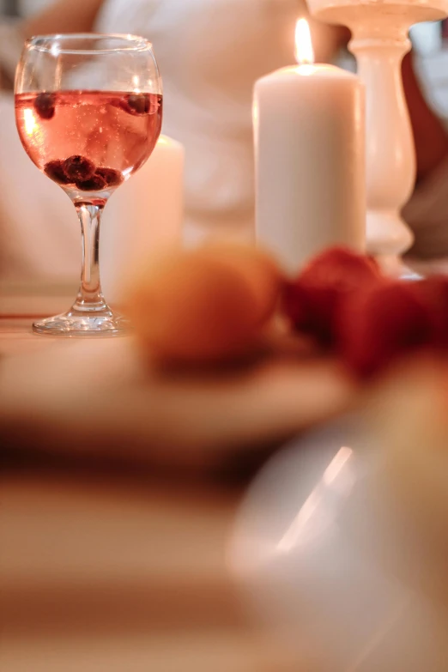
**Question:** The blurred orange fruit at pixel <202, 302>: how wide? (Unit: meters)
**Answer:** approx. 0.061 m

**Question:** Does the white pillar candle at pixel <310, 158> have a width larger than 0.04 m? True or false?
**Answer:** true

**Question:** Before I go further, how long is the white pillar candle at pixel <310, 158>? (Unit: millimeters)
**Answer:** approx. 153 mm

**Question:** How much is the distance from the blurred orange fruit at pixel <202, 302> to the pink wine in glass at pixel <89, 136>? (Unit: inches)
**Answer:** approx. 8.8 in

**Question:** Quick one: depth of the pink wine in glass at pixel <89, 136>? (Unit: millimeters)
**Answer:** approx. 719 mm

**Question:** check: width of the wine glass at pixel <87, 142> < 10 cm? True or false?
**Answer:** true

